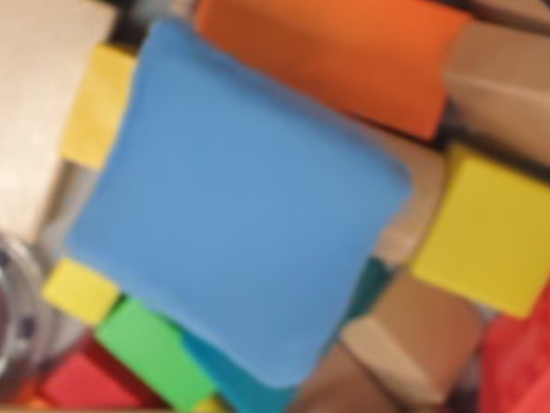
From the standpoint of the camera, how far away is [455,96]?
1.060 ft

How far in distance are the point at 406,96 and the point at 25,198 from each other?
138mm

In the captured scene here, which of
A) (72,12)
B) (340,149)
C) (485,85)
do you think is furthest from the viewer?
(72,12)

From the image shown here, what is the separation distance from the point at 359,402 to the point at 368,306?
39mm

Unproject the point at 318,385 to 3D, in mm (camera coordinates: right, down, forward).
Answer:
(16, 67, 354)

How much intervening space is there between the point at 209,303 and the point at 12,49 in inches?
4.76

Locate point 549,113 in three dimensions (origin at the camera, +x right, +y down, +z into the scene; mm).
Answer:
(85, -29, 294)

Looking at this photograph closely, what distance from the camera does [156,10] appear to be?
0.344 m

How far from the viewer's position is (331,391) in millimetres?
354

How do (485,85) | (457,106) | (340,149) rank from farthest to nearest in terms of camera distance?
(457,106)
(485,85)
(340,149)

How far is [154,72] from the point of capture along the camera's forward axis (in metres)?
0.287

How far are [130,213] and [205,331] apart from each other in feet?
0.144

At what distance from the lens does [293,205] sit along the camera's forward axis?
26.1cm

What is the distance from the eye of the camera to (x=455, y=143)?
0.336m

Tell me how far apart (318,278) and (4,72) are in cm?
14.3

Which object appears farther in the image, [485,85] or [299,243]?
[485,85]

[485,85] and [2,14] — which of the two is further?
[2,14]

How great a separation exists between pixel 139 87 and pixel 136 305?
0.078 meters

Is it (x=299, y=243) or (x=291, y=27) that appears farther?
(x=291, y=27)

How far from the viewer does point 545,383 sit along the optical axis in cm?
30.9

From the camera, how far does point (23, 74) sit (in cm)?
33.0

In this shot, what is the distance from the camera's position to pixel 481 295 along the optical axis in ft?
1.056

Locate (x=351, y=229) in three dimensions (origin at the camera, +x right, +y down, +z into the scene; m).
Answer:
(0.021, 0.006, 0.253)
